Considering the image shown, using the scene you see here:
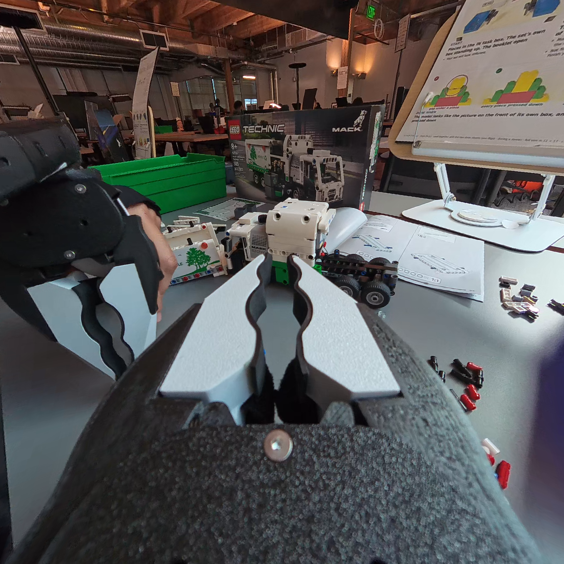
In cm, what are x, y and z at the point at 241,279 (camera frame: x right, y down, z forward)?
(-1.9, -0.1, 10.9)

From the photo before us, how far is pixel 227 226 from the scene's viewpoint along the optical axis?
1.624ft

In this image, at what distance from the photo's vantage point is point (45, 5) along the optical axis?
439.4cm

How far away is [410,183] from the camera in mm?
1295

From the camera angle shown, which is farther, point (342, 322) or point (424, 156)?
point (424, 156)

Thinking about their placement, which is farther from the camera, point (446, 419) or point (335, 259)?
point (335, 259)

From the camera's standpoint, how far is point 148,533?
3.9cm

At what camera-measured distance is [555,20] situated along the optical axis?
0.983ft

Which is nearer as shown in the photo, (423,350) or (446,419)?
(446,419)

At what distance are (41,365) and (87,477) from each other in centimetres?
25.9

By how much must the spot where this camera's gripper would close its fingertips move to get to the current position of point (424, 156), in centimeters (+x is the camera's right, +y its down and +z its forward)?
(24.0, -19.6, 24.6)

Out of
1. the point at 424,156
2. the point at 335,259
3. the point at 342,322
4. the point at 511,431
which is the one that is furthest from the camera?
the point at 424,156

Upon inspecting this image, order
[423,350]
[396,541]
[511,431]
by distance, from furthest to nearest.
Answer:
[423,350] → [511,431] → [396,541]

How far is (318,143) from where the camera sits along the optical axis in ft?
1.521

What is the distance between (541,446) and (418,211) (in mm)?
450

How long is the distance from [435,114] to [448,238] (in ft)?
0.678

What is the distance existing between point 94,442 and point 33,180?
117 millimetres

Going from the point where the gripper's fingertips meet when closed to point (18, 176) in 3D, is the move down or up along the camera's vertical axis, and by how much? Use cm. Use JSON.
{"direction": "up", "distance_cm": 2.8}

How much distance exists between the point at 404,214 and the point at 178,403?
536mm

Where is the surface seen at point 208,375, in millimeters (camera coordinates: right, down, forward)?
(-21, 27, 68)

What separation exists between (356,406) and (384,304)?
0.214 m

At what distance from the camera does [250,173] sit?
600mm

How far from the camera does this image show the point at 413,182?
1.280 m

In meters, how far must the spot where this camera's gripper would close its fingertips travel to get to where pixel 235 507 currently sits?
0.124

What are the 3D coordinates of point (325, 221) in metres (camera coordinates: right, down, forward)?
(0.046, -0.064, 0.249)

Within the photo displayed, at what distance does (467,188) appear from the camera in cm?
113.7

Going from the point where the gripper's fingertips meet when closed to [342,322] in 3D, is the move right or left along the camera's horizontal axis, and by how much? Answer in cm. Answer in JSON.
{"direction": "right", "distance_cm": 2.3}
